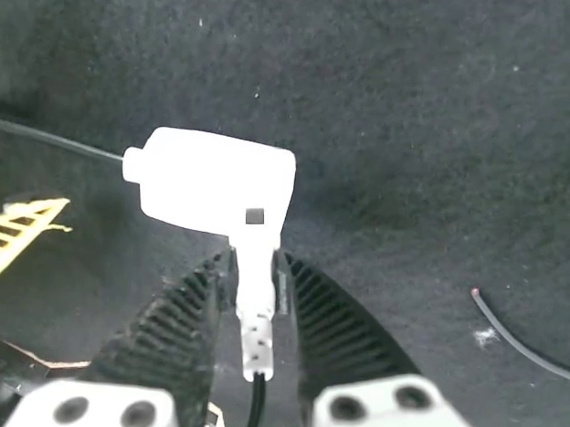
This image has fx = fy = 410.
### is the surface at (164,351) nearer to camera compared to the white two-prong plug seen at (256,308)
yes

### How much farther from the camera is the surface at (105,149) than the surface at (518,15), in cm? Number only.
3.9

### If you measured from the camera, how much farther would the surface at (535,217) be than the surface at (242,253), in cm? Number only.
2.6

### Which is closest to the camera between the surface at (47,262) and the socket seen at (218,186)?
socket seen at (218,186)

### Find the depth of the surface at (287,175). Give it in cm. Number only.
13.8

